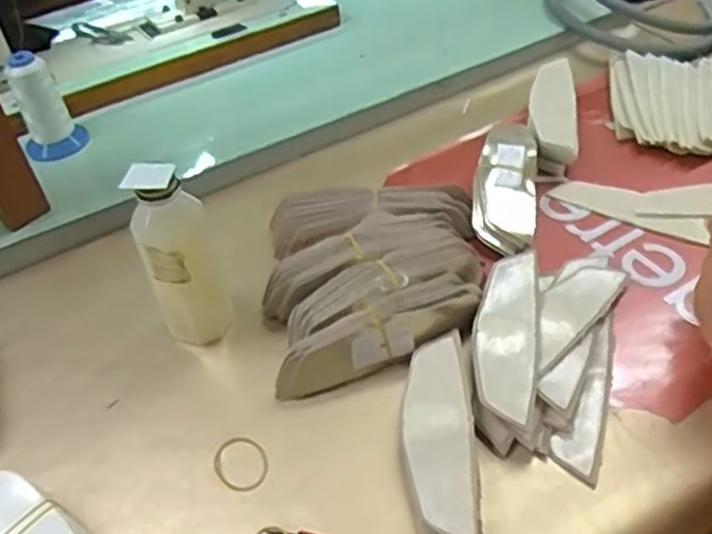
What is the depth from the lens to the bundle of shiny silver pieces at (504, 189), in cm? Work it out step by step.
Edges: (506, 123), (503, 255)
Actual size parallel to the image plane ≈ 12.9 cm
Size in the image = sqrt((506 - 503)^2 + (255 - 123)^2) = 132 px
Focal length ≈ 740 px
Depth = focal length * actual size / size in the image = 740 * 12.9 / 132 = 72.3 cm
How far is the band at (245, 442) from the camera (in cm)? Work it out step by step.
Edges: (212, 464), (268, 464)
Actual size parallel to the image plane ≈ 4.3 cm
Size in the image = 268 - 212 = 56 px
Depth = focal length * actual size / size in the image = 740 * 4.3 / 56 = 56.8 cm
